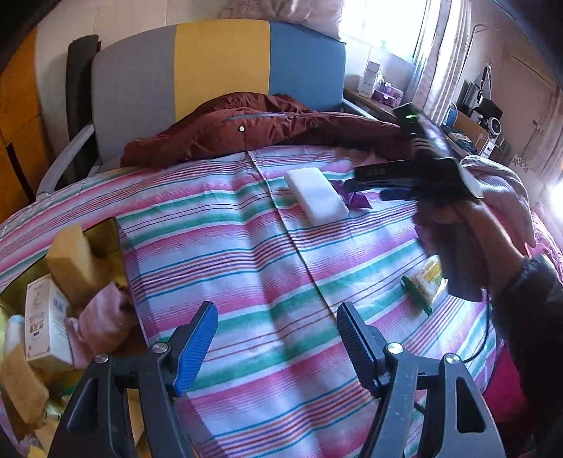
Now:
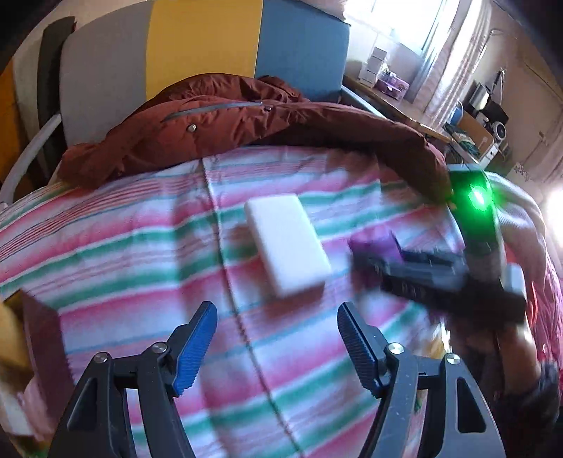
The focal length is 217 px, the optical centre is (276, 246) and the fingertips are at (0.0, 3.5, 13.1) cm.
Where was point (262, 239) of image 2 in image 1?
[300, 191]
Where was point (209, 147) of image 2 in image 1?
[253, 143]
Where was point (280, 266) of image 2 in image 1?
[313, 205]
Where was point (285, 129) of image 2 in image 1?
[304, 132]
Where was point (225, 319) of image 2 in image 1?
[280, 238]
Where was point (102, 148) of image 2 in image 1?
[176, 137]
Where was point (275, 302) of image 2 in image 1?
[312, 229]
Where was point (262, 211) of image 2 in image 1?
[298, 176]
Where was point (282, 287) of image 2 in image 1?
[316, 219]
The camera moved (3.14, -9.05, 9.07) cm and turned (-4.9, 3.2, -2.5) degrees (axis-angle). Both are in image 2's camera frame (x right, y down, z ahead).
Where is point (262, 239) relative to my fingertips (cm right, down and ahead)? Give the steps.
In image 1: (300, 191)
Lens distortion: small
Without the rotation = (300, 191) rotated by (4.9, -3.2, 2.5) degrees = (291, 172)
Shift in y = 172 − 239 = -67 px
Pixels from centre = 172 − 246 = -74 px
Depth = (focal length × move down − pixels from centre × move ahead) ÷ shift = (217 × (-9.05) − (-74) × 9.07) ÷ (-67) = (-1963.85 − (-671.18)) ÷ (-67) = -1292.67 ÷ (-67) = 19.3 cm
Right of the camera = (x − centre x) × depth ÷ focal length = (262 − 276) × 19.3 ÷ 217 = -1.2 cm
Down from the camera = (y − centre y) × depth ÷ focal length = (239 − 246) × 19.3 ÷ 217 = -0.6 cm
From the fingertips = (right, down, depth) − fingertips = (-1.2, -0.6, 19.3) − (0.0, 3.5, 13.1) = (-1.2, -4.1, 6.2) cm
Is that point where the fingertips would close? no
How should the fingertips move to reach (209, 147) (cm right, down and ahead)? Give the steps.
In image 1: (253, 143)
Lens distortion: too large to triangulate
Depth ≈ 24.4 cm
Right of the camera ≈ -8.4 cm
Down from the camera ≈ -12.4 cm
From the fingertips = (right, down, depth) − fingertips = (-8.4, -12.4, 24.4) − (0.0, 3.5, 13.1) = (-8.4, -15.9, 11.3) cm
Is that point where the fingertips would close? no
